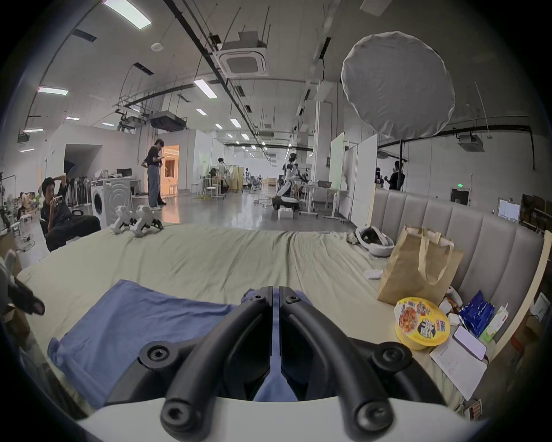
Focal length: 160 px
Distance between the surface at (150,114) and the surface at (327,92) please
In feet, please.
22.0
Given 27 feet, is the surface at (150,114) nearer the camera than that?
yes
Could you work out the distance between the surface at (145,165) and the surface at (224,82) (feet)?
10.3
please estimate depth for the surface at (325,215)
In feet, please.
13.5
